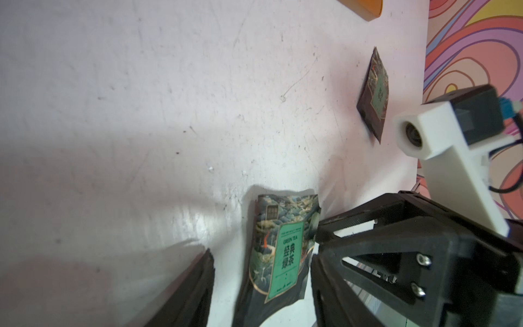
Measure how far the green label near (287,256) is from the gripper's fingertips. About 0.042 m.
